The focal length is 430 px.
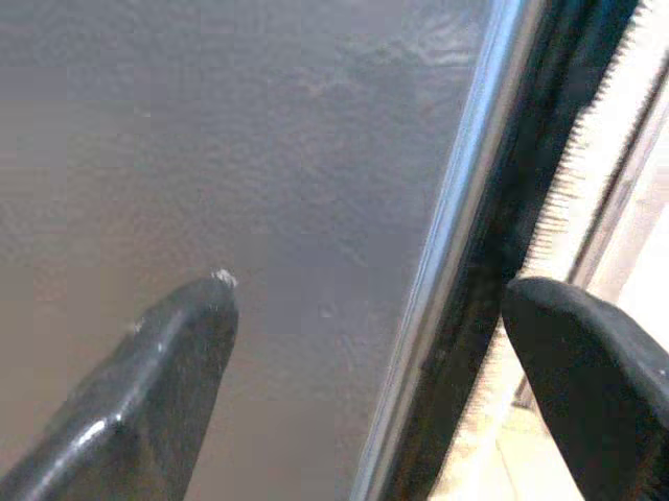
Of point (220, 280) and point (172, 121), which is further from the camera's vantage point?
point (172, 121)

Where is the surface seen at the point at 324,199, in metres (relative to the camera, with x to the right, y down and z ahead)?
(-0.004, -0.016, 0.132)

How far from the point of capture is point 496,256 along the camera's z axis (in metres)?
0.112

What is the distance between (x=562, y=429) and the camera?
0.076 m

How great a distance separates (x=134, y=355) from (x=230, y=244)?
7.2 centimetres

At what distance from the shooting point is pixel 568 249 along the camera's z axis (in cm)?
10.6

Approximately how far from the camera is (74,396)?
6.2cm

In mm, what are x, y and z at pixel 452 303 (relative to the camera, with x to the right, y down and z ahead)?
(35, 16, 128)

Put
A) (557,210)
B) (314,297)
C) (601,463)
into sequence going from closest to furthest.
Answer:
(601,463), (557,210), (314,297)

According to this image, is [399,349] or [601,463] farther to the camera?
[399,349]

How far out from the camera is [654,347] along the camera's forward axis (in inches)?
2.82

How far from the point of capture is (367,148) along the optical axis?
0.123 metres

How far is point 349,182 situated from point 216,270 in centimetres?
5.0

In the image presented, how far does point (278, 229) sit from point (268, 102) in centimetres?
3.9

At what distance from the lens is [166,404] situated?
62 mm

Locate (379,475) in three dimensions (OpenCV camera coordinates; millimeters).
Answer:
(17, 92, 172)

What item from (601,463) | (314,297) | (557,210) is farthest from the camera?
(314,297)

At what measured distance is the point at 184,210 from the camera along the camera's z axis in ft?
0.442

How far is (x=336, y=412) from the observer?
0.486ft

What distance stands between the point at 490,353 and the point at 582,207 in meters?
0.045

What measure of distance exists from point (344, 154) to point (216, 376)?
0.071 metres

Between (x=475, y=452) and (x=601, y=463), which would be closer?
(x=601, y=463)

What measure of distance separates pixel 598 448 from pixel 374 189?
0.278ft
